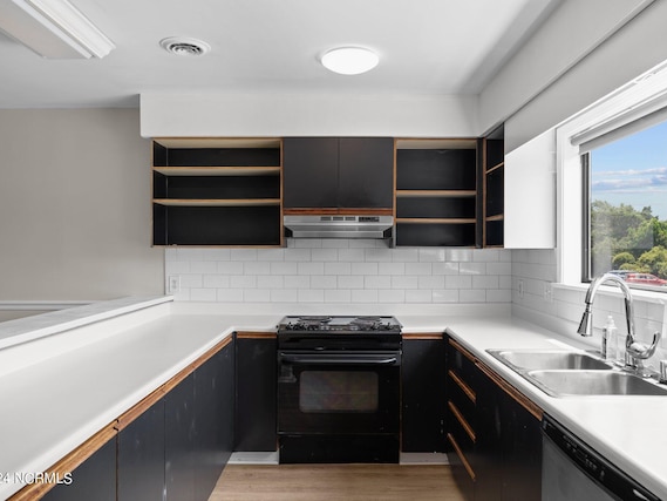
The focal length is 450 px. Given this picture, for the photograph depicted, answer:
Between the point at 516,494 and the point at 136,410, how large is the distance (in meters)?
1.41

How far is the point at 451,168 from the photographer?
11.1 feet

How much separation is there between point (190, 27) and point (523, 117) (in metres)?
1.76

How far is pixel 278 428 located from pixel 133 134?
237 cm

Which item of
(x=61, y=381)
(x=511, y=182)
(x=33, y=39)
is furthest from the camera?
(x=511, y=182)

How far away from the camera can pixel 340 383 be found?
9.30 ft

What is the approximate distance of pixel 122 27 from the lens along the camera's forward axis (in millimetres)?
2157

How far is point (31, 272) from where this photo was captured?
3.45 m

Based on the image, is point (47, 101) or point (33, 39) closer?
point (33, 39)

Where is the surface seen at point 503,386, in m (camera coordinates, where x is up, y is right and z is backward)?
(-0.55, 0.69, -1.81)

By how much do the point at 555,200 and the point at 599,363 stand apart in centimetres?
113

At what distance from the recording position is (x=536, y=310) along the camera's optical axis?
2960 millimetres

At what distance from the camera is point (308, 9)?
1975 mm

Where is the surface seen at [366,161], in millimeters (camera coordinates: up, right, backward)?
(609, 225, -3078)

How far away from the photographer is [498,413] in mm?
1874

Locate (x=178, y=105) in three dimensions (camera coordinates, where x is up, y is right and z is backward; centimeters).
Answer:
(98, -104, -306)

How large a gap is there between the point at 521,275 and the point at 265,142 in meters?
2.05

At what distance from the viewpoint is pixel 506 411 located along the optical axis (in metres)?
1.78

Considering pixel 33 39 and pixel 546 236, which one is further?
pixel 546 236

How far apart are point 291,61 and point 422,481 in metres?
2.57

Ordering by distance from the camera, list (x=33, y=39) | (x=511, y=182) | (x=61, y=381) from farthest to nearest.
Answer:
(x=511, y=182) → (x=33, y=39) → (x=61, y=381)

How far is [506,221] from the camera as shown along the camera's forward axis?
2.72 metres
